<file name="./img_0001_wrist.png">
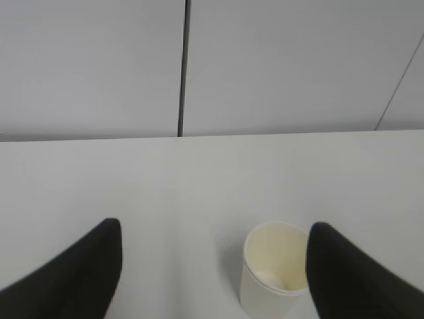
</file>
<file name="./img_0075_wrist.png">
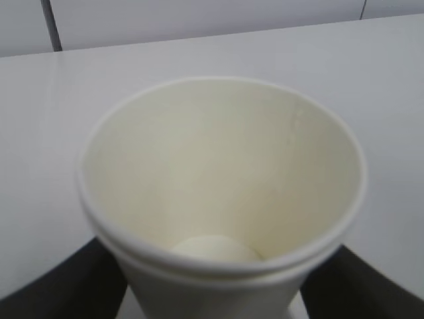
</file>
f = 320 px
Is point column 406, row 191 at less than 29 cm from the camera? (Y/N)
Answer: Y.
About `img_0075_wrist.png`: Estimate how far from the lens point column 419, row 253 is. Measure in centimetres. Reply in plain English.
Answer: Seen from the camera, point column 419, row 253 lies at a depth of 15.7 cm.
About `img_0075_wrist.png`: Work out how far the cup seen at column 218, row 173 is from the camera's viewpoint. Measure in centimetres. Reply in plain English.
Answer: The camera depth at the cup seen at column 218, row 173 is 13.3 cm.
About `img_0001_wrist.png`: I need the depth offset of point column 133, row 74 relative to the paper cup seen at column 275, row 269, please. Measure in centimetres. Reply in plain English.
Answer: Point column 133, row 74 is farther from the camera than the paper cup seen at column 275, row 269 by 11.9 cm.
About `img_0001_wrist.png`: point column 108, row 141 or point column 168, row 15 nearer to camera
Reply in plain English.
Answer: Measured from the camera, the closer of point column 108, row 141 and point column 168, row 15 is point column 168, row 15.
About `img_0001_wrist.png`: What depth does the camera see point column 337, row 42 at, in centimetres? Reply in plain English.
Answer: Seen from the camera, point column 337, row 42 lies at a depth of 51.5 cm.
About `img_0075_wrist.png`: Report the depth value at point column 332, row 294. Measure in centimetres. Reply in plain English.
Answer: Point column 332, row 294 sits 9.1 cm from the camera.
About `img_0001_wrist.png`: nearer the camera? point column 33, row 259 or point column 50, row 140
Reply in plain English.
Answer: Checking point column 33, row 259 against point column 50, row 140, the one with less depth is point column 33, row 259.
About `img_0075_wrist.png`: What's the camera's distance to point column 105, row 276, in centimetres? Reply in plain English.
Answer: The camera depth at point column 105, row 276 is 9.3 cm.
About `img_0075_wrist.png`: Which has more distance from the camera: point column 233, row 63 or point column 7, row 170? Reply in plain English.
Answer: In terms of distance to the camera, between point column 7, row 170 and point column 233, row 63 the larger belongs to point column 233, row 63.
